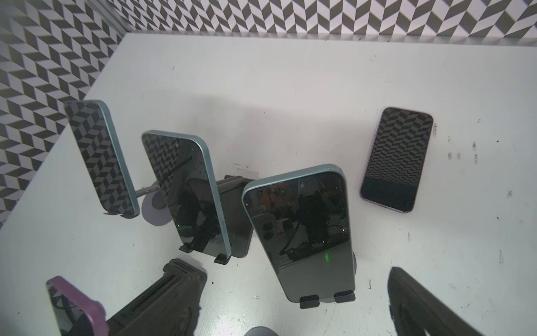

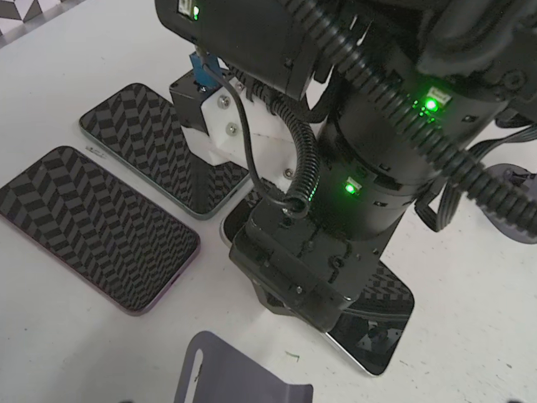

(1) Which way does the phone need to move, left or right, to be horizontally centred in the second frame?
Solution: Right.
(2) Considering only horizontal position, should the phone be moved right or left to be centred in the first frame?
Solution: Left.
